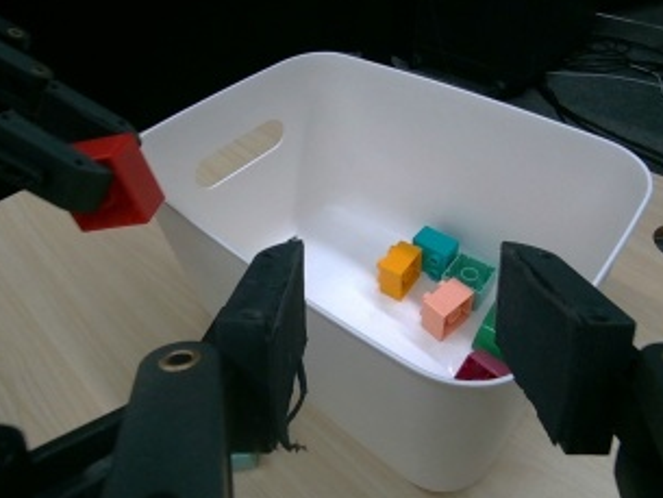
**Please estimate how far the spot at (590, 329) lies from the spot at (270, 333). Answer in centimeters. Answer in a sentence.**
That's roughly 4.7 cm.

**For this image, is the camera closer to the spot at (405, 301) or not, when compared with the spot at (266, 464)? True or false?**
False.

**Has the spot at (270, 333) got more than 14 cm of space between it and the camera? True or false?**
False.

